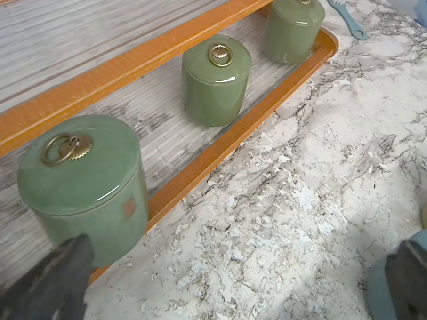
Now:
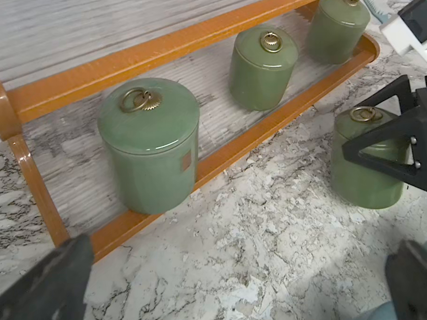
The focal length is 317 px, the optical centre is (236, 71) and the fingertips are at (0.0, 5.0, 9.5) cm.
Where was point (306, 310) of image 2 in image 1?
out of view
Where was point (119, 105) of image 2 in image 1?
[42, 158]
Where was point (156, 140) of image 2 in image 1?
[90, 191]
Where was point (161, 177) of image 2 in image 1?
[104, 229]
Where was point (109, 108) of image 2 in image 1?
[32, 162]
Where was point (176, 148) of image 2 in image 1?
[116, 196]
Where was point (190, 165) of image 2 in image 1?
[137, 208]
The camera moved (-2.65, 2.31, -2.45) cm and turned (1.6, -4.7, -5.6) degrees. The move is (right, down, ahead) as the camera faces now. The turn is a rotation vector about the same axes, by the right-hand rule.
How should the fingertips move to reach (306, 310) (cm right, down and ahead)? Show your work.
In image 1: out of view, so can't triangulate
Depth by eye ≈ 27.8 cm
Right of the camera ≈ 6.1 cm
Down from the camera ≈ 19.6 cm
Offset = (right, down, depth) − fingertips = (6.1, 19.6, 27.8) − (0.0, 5.0, 9.5) = (6.1, 14.6, 18.3) cm
Between the fingers? no
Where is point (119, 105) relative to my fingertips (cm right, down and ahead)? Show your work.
In image 1: (42, 158)
Lens distortion: small
With the camera's turn undone = (42, 158) rotated by (-1.6, 4.7, 5.6) degrees = (67, 146)
Disparity in x = 67 − 119 = -52 px
Pixels from centre = 67 − 236 = -169 px
Depth = (focal length × move right − pixels from centre × move ahead) ÷ disparity = (317 × (-2.65) − (-169) × (-2.45)) ÷ (-52) = (-840.05 − 414.05) ÷ (-52) = -1254.1 ÷ (-52) = 24.1 cm
Right of the camera ≈ -8.9 cm
Down from the camera ≈ 2.4 cm
Offset = (right, down, depth) − fingertips = (-8.9, 2.4, 24.1) − (0.0, 5.0, 9.5) = (-8.9, -2.6, 14.6) cm
Between the fingers? no
